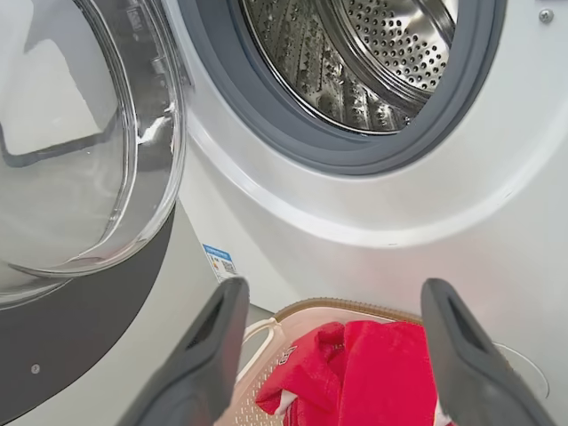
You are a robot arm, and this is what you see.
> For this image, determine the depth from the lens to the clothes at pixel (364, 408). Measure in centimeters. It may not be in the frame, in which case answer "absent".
around 42.2 centimeters
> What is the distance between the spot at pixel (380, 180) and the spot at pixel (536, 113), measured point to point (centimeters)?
around 16.8 centimeters
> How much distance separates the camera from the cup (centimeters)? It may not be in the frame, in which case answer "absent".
absent
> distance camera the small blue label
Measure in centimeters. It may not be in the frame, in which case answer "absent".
around 74.9 centimeters
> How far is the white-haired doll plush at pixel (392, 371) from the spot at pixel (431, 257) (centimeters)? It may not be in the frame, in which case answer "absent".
absent
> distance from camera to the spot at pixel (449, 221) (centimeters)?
around 41.3 centimeters
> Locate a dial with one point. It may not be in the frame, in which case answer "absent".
absent
